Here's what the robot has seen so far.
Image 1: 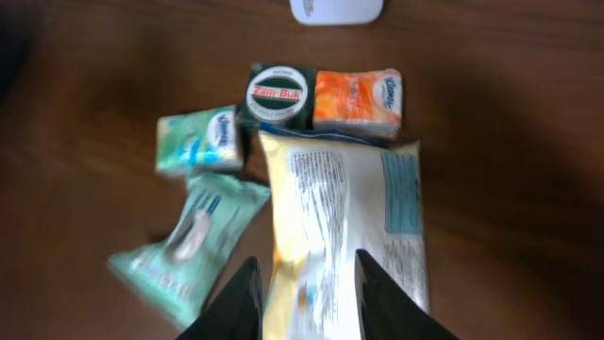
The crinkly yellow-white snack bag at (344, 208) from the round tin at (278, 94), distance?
12.7 centimetres

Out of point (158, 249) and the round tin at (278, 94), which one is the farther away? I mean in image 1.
The round tin at (278, 94)

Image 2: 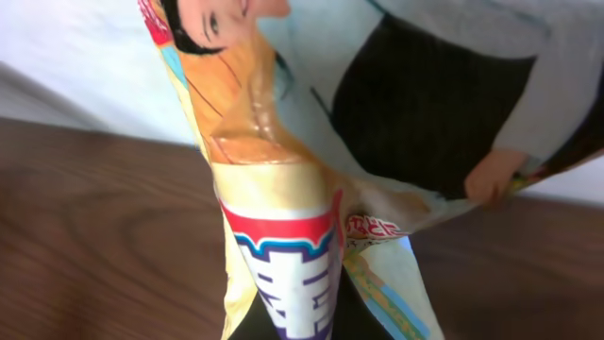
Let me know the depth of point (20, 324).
26.5 centimetres

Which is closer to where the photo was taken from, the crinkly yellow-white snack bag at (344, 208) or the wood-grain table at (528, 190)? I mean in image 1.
The crinkly yellow-white snack bag

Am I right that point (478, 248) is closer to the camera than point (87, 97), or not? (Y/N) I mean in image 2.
Y

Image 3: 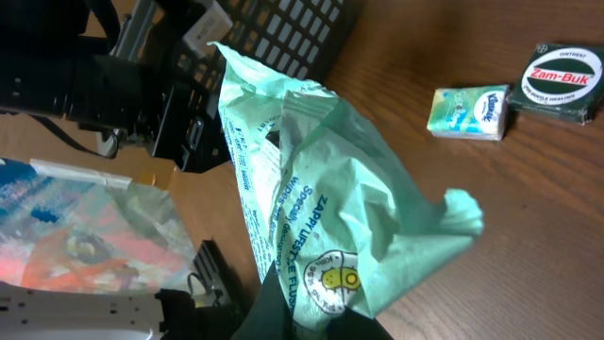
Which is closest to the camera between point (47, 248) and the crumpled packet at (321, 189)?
The crumpled packet at (321, 189)

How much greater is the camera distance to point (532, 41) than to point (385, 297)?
25.6 centimetres

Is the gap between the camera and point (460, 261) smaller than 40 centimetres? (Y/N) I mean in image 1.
Y

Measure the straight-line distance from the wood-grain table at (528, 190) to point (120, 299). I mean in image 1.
35.5 centimetres

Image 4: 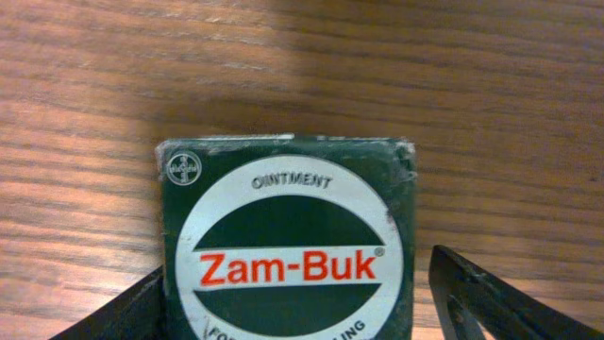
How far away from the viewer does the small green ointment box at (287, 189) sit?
7.4 centimetres

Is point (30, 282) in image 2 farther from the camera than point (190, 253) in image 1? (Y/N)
Y

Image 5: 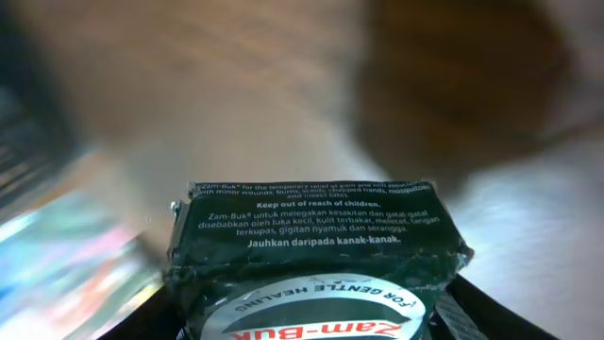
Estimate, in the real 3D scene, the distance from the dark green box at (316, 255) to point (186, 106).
14.7 centimetres

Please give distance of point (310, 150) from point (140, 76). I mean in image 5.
12.7 centimetres

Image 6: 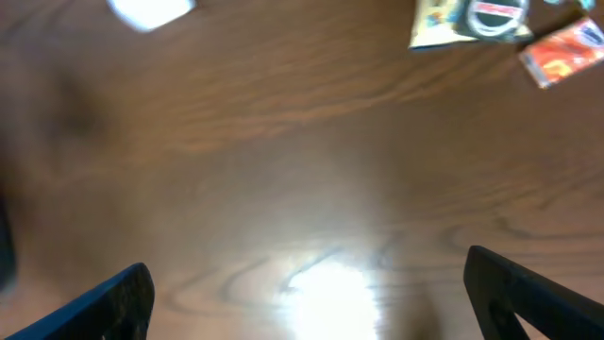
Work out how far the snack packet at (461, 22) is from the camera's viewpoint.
36.1 centimetres

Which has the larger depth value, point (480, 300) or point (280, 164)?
Point (280, 164)

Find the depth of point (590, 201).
38.5 centimetres

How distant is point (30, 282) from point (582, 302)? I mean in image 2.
44.5 centimetres

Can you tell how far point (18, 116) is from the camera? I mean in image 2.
41.5 centimetres

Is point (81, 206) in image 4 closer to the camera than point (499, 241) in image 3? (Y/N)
Y

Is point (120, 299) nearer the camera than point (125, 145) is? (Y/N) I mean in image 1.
Y

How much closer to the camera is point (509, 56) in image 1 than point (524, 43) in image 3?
4.6 centimetres

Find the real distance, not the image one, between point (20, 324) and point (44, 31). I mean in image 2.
24.8 centimetres

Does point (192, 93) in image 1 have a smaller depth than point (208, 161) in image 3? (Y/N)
N

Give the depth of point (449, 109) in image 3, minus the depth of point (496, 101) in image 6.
-6.1 centimetres

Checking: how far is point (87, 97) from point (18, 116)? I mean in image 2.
19.3 centimetres

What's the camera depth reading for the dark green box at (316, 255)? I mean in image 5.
5.9 centimetres

